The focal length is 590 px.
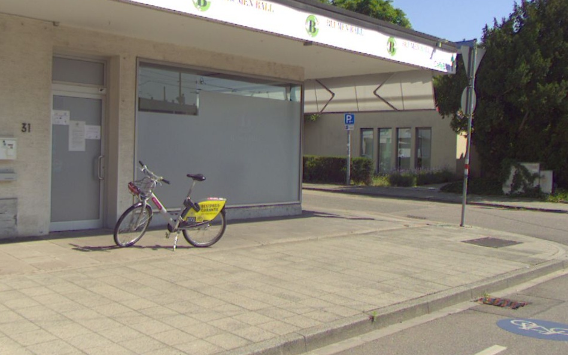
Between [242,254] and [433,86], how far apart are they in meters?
17.5

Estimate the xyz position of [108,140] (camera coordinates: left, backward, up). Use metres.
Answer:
(2.77, -9.11, 0.55)

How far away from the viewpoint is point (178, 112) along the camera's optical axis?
10108 mm

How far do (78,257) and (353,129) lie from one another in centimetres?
2422

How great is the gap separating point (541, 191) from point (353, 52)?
12035 millimetres

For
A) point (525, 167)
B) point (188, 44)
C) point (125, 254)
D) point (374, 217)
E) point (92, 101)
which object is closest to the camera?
point (125, 254)

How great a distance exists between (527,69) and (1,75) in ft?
54.3

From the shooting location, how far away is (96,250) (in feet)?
24.7

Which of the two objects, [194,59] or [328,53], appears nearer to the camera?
[194,59]

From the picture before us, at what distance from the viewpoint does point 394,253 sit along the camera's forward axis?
901 centimetres

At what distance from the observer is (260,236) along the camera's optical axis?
957 centimetres

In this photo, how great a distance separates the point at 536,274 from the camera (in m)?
8.56

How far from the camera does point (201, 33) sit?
30.3 ft

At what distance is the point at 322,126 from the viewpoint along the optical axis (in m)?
31.6

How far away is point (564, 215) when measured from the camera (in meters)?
16.3

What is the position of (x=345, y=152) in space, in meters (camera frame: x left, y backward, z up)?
(-2.97, -30.68, 1.21)

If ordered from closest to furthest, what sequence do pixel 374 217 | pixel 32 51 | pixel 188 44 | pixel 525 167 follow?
pixel 32 51 < pixel 188 44 < pixel 374 217 < pixel 525 167

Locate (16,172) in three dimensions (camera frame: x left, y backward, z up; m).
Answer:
(3.89, -8.19, 0.06)

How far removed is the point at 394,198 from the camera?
66.1ft

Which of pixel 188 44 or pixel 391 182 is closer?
pixel 188 44

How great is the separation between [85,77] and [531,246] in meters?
7.67

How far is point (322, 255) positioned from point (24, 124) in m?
4.66

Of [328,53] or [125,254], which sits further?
[328,53]
